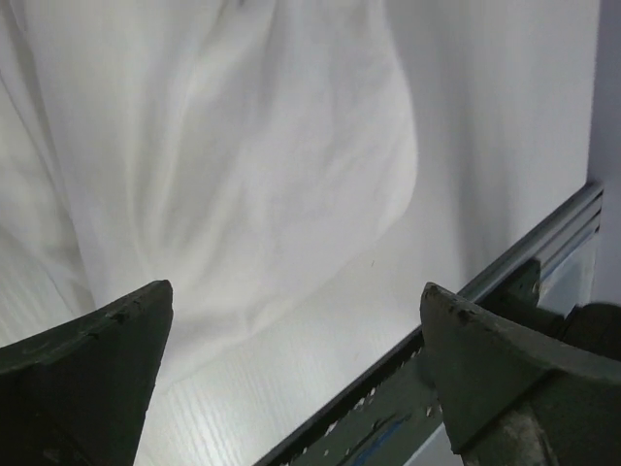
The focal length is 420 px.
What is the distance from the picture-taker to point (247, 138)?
0.771 feet

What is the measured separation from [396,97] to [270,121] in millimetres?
115

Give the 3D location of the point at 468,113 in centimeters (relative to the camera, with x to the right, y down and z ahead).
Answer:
(13.7, -10.6, 37.4)

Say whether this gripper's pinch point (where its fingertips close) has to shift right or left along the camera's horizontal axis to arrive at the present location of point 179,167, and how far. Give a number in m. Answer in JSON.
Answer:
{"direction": "left", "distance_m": 0.058}

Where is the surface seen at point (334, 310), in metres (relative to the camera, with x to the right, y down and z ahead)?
(0.016, 0.058, 0.318)

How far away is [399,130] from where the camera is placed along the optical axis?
320 millimetres

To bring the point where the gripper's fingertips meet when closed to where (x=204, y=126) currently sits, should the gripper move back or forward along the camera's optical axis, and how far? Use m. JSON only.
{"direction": "forward", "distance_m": 0.068}

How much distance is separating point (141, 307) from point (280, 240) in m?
0.15

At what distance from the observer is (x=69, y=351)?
0.273 ft

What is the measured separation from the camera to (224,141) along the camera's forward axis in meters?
0.23

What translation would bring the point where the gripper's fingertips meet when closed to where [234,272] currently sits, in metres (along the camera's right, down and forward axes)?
(-0.038, 0.005, 0.102)

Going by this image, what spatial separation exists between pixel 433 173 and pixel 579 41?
296 mm

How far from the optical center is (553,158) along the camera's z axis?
19.96 inches

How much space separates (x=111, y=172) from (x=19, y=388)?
142 mm

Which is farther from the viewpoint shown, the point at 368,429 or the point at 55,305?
the point at 368,429

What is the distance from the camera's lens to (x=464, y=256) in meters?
0.43

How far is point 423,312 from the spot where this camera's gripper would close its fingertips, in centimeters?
4.9

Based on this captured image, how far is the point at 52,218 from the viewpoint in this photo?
7.10 inches

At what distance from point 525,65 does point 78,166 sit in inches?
16.54

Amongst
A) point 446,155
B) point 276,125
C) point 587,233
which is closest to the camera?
point 276,125

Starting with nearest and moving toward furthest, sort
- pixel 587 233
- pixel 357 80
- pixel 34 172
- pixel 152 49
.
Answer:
pixel 34 172
pixel 152 49
pixel 357 80
pixel 587 233

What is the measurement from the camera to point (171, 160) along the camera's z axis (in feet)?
0.69

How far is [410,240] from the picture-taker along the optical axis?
36.1cm

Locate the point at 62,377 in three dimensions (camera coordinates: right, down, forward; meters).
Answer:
(-0.049, 0.029, 0.081)

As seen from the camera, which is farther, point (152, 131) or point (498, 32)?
point (498, 32)

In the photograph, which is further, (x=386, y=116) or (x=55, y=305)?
(x=386, y=116)

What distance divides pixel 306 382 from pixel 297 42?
0.773ft
